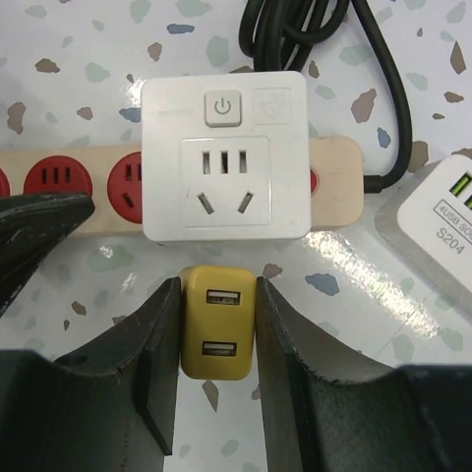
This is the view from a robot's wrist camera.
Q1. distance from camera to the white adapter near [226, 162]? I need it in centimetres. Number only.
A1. 13.4

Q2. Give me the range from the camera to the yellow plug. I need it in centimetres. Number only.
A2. 13.5

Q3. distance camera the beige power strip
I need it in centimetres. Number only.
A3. 19.1

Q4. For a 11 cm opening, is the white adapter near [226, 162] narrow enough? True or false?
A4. True

